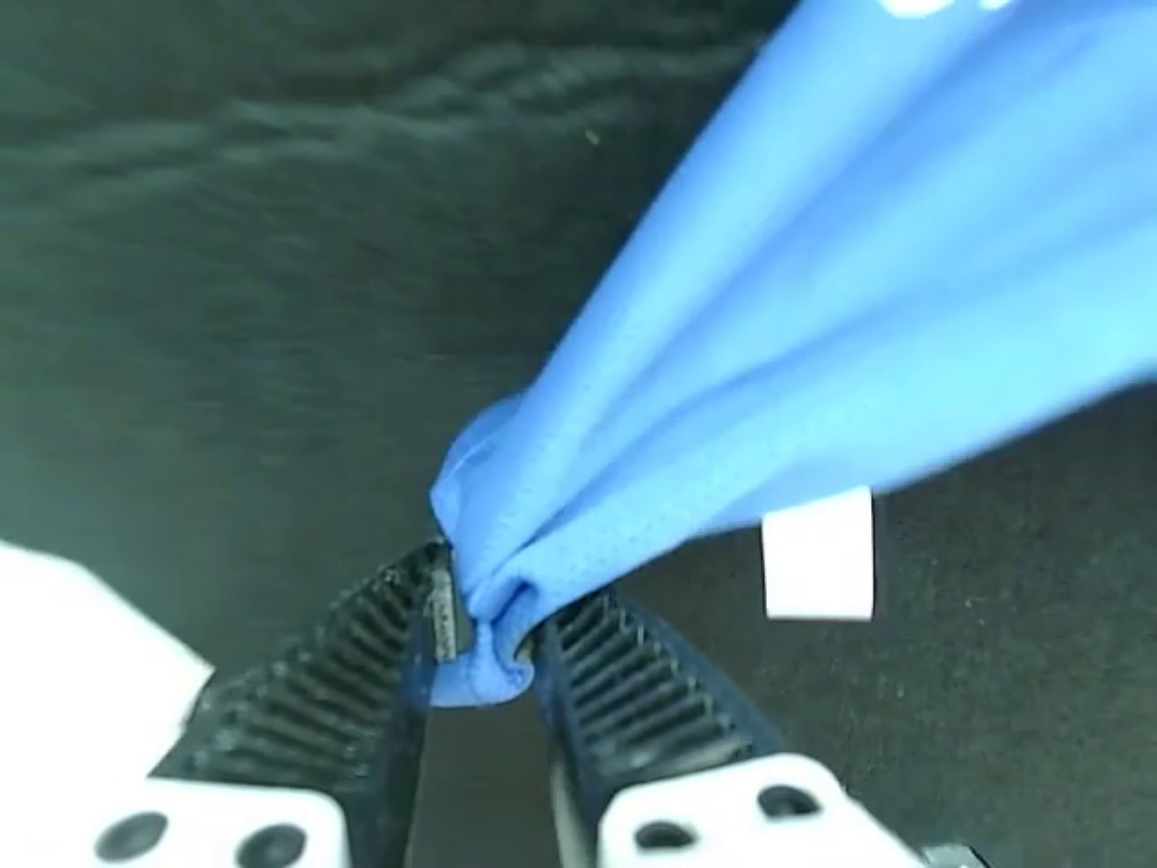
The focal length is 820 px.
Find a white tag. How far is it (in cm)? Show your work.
Location: (818, 556)
Endpoints: (764, 557), (874, 554)
Size in the image = sqrt((874 - 764)^2 + (557 - 554)^2) = 110 px
Real size ≈ 2.2 cm
Distance from the camera = focal length * real size / size in the image = 820 * 2.2 / 110 = 16.4 cm
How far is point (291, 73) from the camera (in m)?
0.133
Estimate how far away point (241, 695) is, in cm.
8.9
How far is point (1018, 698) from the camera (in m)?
0.183
